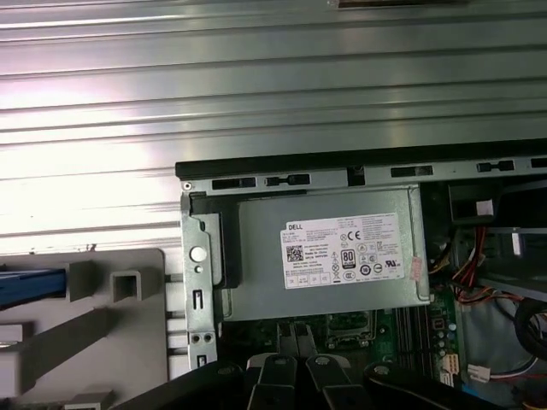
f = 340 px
What depth does the camera see the grey power supply box near x=333, y=255 at, in mm? Reply in plain English. Answer: Depth: 218 mm.
What depth does the camera see the spot at pixel x=437, y=363 at, in mm? Reply in plain English. Answer: Depth: 350 mm.
What depth does the camera see the spot at pixel x=411, y=274 at, in mm? Reply in plain English. Answer: Depth: 218 mm.
What depth does the camera see the spot at pixel x=478, y=329 at, in mm? Reply in plain English. Answer: Depth: 370 mm.
What depth does the camera see the grey holder near x=128, y=341 at, in mm? Reply in plain English. Answer: Depth: 361 mm.
What depth does the camera see the spot at pixel x=43, y=41 at, in mm? Reply in plain English. Answer: Depth: 385 mm.
Between the spot at pixel x=373, y=272 and the spot at pixel x=367, y=113, how much farther out is the latter, in mm? Reply in plain English. Answer: 170 mm more distance.
In this picture, how far from the camera is the spot at pixel x=322, y=385, in mm? Reply in plain English. Answer: Somewhere near 98 mm.
